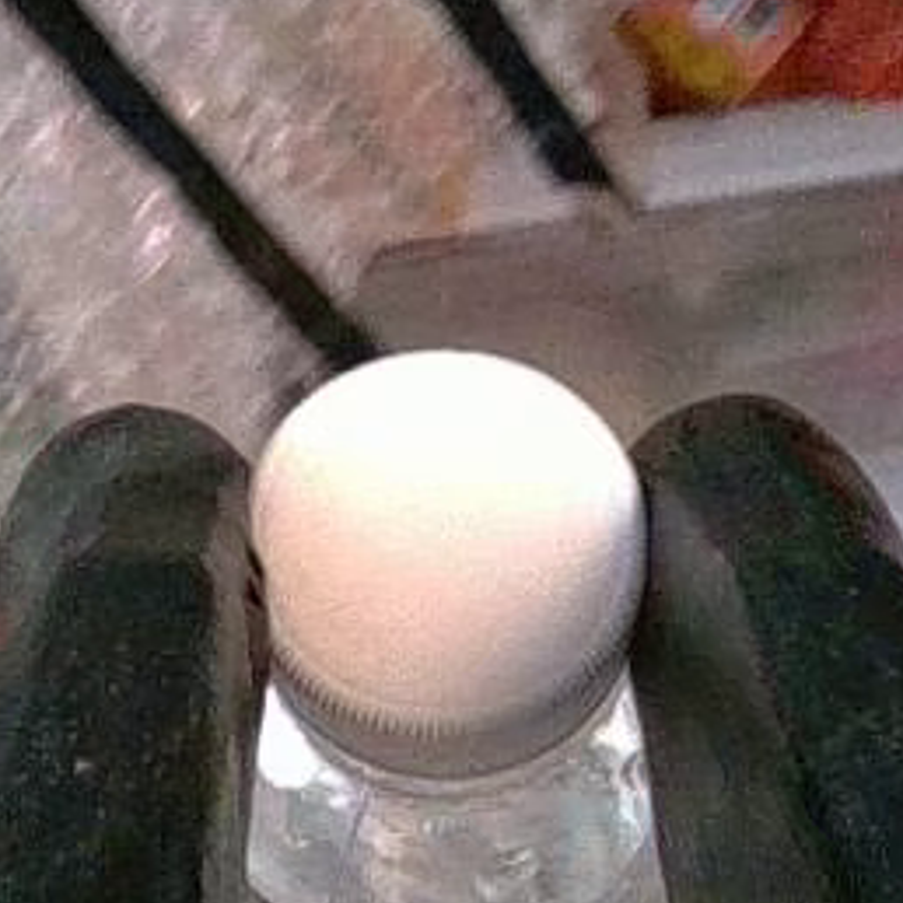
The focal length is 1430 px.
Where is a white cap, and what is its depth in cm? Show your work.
Pixel: (449, 540)
Opposite edges: (420, 356), (488, 767)
Size in the image = √((488 - 420)² + (767 - 356)²) = 417 px
Physical size ≈ 2.7 cm
Depth = focal length × physical size / size in the image = 1430 × 2.7 / 417 = 9.3 cm
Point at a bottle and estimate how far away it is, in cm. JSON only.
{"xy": [449, 796], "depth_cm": 9.8}
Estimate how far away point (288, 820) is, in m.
0.112
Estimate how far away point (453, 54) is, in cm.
24.2
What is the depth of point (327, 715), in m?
0.092
